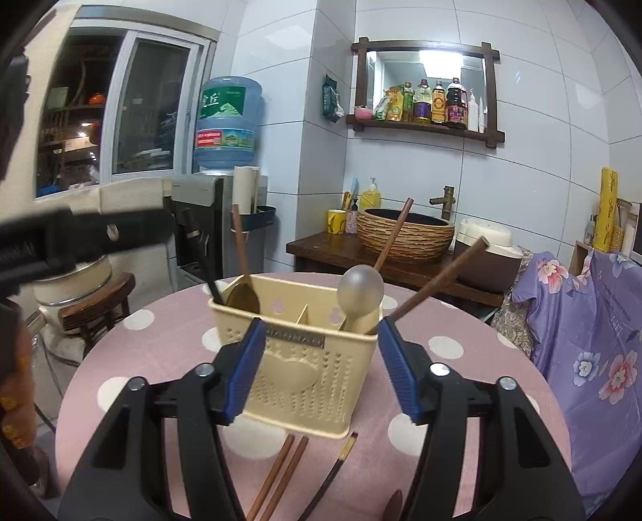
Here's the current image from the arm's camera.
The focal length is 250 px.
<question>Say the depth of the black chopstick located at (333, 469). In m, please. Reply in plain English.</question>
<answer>In camera coordinates, the black chopstick located at (333, 469) has a depth of 0.177m.</answer>
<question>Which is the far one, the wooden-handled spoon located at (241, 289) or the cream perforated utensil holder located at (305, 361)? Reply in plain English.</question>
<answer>Looking at the wooden-handled spoon located at (241, 289) and the cream perforated utensil holder located at (305, 361), the one further back is the wooden-handled spoon.</answer>
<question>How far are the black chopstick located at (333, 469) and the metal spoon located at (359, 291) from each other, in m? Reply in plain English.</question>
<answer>The segment joining the black chopstick located at (333, 469) and the metal spoon located at (359, 291) has a length of 0.185m.</answer>
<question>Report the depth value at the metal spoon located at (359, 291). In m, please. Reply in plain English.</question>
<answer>The camera sees the metal spoon located at (359, 291) at a depth of 0.180m.</answer>
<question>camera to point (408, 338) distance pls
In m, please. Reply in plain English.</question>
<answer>In this image, the depth of point (408, 338) is roughly 0.409m.</answer>
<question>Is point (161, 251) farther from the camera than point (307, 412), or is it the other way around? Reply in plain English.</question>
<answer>In terms of distance to the camera, between point (161, 251) and point (307, 412) the larger belongs to point (161, 251).</answer>
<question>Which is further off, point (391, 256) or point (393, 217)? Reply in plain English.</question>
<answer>When point (391, 256) and point (393, 217) are compared by camera distance, the farther is point (393, 217).</answer>
